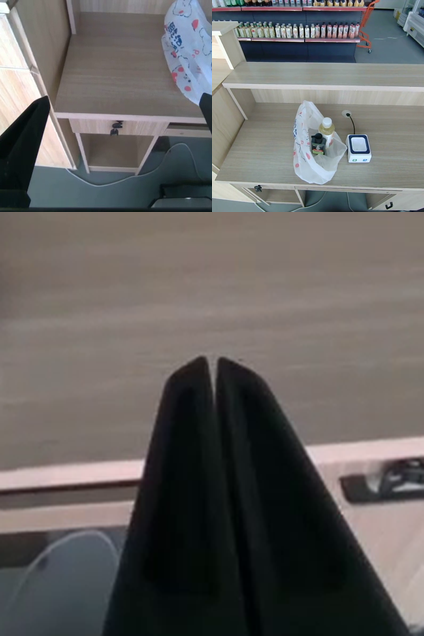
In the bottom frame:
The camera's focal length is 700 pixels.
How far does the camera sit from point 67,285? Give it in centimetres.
55.5 cm
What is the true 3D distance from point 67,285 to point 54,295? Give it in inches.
0.6 in
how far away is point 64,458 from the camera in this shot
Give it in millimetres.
471 mm
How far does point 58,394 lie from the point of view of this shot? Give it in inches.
19.7 in
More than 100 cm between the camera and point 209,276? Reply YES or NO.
NO
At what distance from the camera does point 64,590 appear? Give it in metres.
1.140 m
